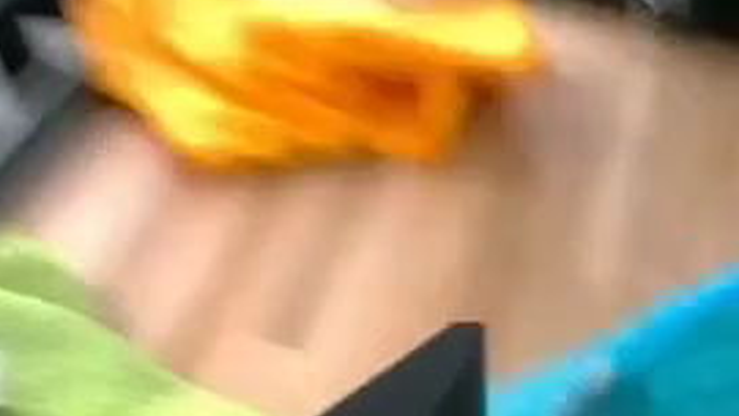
the point at (348,182) depth: 506 mm.
measured depth of the point at (288,28): 503 mm.
the point at (234,266) camera depth: 468 mm.
